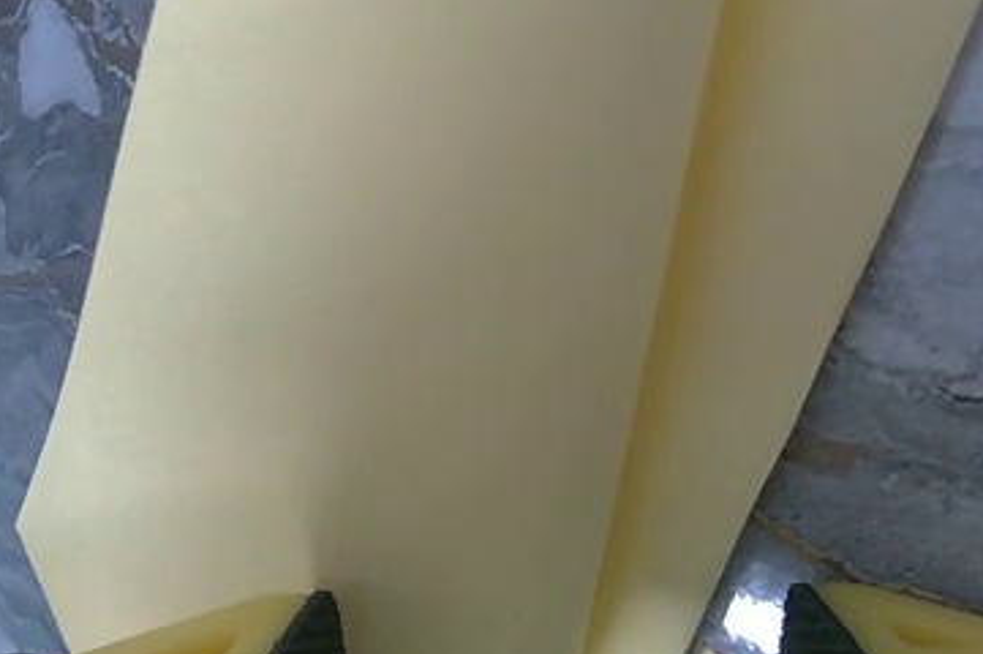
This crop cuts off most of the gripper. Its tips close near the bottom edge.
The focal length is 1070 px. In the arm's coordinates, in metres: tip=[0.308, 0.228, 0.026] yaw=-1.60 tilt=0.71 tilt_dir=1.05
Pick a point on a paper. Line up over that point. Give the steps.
Paper: at (407, 181)
Going straight down, the gripper lands at: (633, 592)
Gap right in the picture: about -0.020 m
Gap up in the picture: about 0.039 m
Picture right, in the arm's axes = (cos(yaw), sin(yaw)) = (cos(-1.60), sin(-1.60)) = (-0.029, -1.000)
Picture up, in the arm's axes = (-sin(yaw), cos(yaw)) = (1.000, -0.029)
Move = gap right * picture right + gap up * picture up = -0.020 * (-0.029, -1.000) + 0.039 * (1.000, -0.029) = (0.040, 0.019) m
Goal = tip + move = (0.308, 0.228) + (0.040, 0.019) = (0.348, 0.247) m
Length of the move = sqrt(0.040^2 + 0.019^2) = 0.044 m
Lined up to begin with (within 0.02 m)? 0.044 >= 0.02, so no
